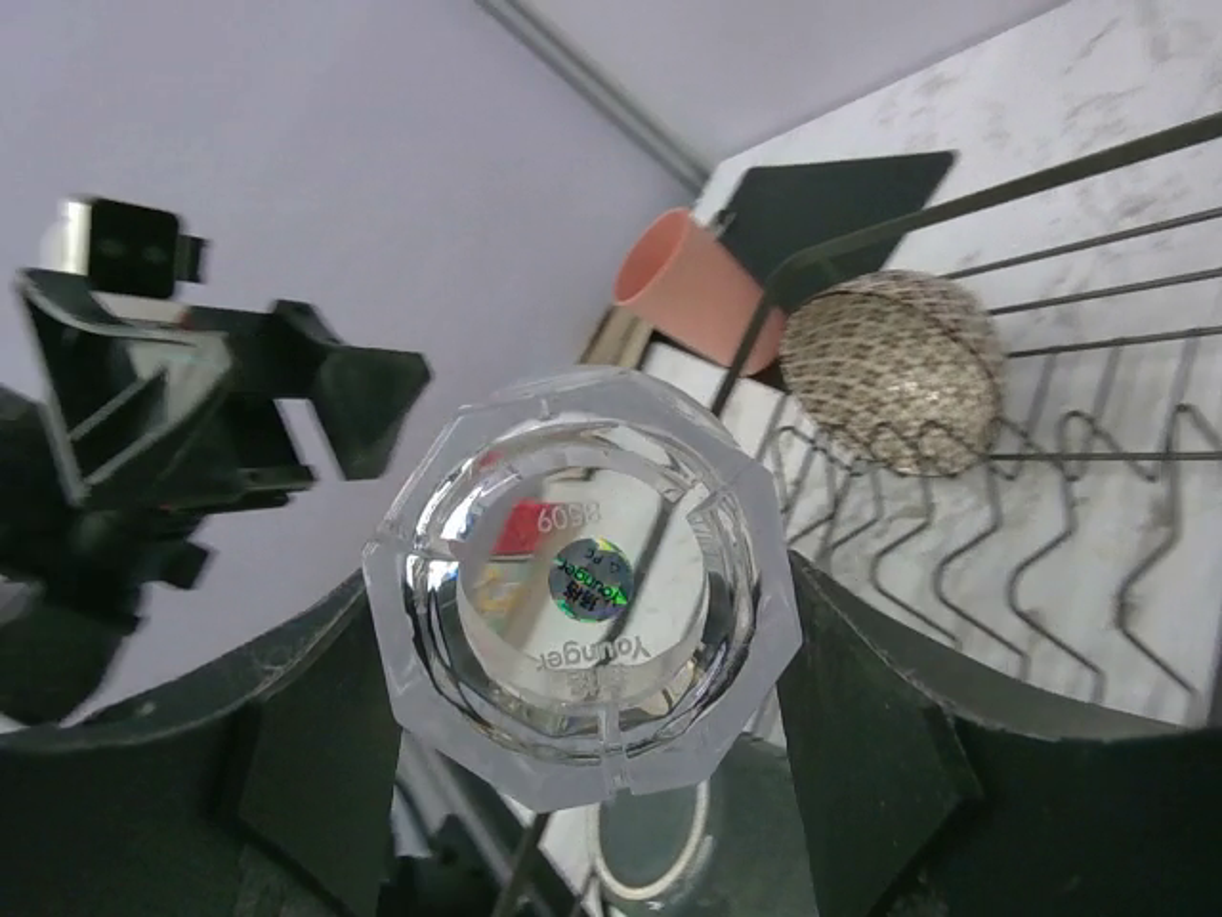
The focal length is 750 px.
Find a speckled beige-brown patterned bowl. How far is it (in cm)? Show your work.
Pixel: (892, 358)
Endpoints: (783, 373), (1003, 373)
Apparent span = 1003 - 783 = 220 px
True span ≈ 11.3 cm
Distance from the camera = focal length * true span / apparent span = 750 * 11.3 / 220 = 38.5 cm
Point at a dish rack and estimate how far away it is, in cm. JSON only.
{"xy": [1062, 562], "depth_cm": 33.7}
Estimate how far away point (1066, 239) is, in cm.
42.6
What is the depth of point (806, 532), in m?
0.48
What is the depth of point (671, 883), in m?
0.28
